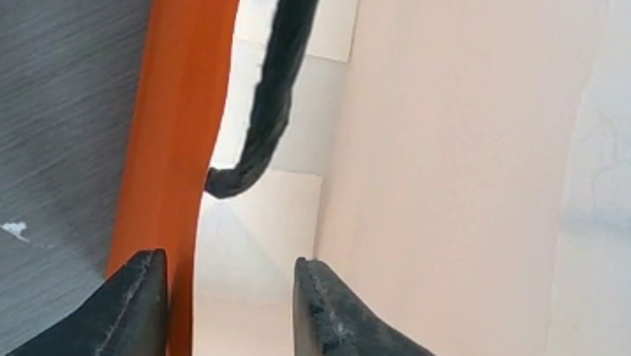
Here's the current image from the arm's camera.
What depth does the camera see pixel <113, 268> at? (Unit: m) 0.363 m
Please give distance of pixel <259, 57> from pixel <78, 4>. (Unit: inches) 3.8 in
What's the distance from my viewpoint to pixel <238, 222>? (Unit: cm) 40.8 cm
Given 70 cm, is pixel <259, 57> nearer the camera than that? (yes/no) yes
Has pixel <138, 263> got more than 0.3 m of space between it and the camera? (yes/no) no
